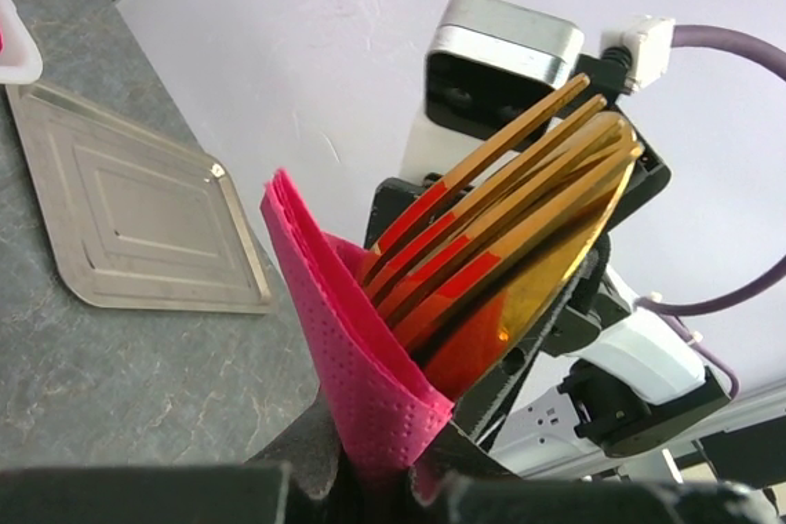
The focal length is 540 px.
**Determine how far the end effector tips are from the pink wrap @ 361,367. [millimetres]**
I'd put it at 68 millimetres.

